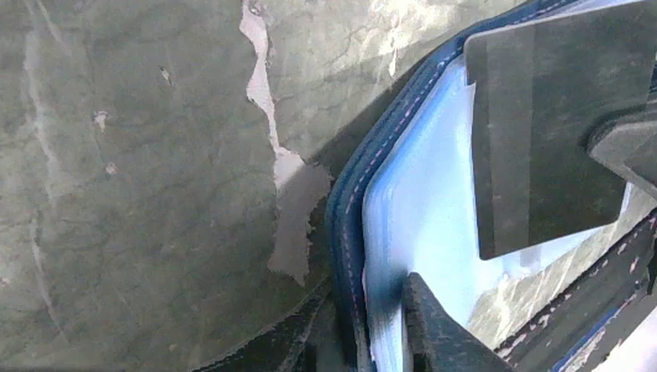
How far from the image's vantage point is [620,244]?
30.2cm

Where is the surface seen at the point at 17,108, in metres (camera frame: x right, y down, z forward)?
(-0.047, -0.012, 0.089)

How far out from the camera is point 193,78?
104 mm

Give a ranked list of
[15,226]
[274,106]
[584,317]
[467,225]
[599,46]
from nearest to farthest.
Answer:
[15,226] → [274,106] → [599,46] → [467,225] → [584,317]

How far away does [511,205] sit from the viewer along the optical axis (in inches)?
6.72

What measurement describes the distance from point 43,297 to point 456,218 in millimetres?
110

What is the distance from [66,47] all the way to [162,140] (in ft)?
0.07

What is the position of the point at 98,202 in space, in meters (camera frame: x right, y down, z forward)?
(-0.041, 0.003, 0.102)

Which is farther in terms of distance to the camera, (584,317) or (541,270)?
(584,317)

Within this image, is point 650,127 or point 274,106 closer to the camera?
point 274,106

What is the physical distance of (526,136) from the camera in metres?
0.16

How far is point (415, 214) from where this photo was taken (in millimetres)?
142

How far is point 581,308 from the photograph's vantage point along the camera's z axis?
0.29 metres

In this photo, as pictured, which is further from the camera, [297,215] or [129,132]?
[297,215]

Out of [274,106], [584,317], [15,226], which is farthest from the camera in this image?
[584,317]

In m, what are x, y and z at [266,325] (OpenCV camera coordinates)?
(-0.016, 0.036, 0.140)

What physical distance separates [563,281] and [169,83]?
230mm

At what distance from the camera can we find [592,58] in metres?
0.15

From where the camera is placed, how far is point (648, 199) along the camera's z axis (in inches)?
11.94

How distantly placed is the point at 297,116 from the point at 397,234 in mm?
39

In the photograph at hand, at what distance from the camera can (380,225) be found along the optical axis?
0.12 m

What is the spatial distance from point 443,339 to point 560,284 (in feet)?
0.65

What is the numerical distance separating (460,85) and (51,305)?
10.7 centimetres
